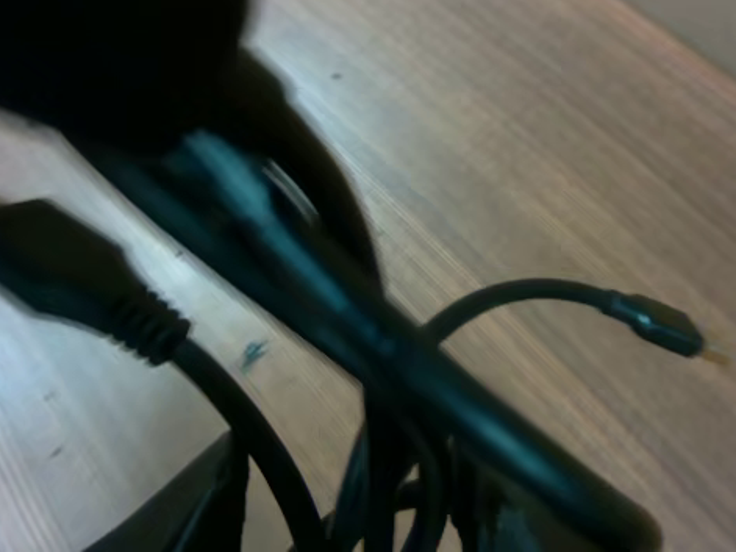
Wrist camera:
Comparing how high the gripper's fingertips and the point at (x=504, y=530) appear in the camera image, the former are higher.
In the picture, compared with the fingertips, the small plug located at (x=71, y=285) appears higher.
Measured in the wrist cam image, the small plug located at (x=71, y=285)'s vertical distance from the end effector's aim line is 3 cm up.
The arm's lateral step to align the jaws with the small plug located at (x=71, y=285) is 5 cm to the left.
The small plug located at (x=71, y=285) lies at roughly 9 cm from the camera.
